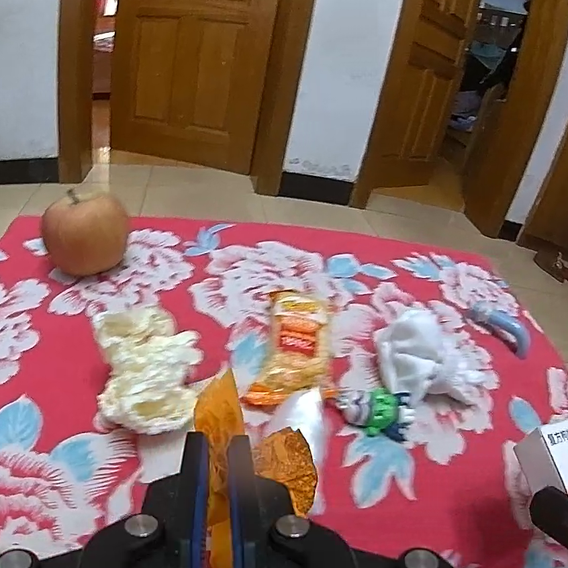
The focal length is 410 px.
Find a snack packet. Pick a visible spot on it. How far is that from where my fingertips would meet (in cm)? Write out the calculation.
Where the fingertips would meet: at (223, 446), depth ≈ 13.1 cm
Snack packet: at (296, 363), depth ≈ 24.3 cm
Forward = object depth - fingertip depth = 24.3 - 13.1 = 11.2 cm
Right of the fingertips ≈ 4.3 cm
Down from the fingertips ≈ -2.0 cm
Straight-line distance = √(forward² + right² + down²) = √(11.2² + 4.3² + (-2.0)²) = 12.2 cm
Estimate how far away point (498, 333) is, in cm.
32.9
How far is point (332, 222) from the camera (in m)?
1.673
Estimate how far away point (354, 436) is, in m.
0.231
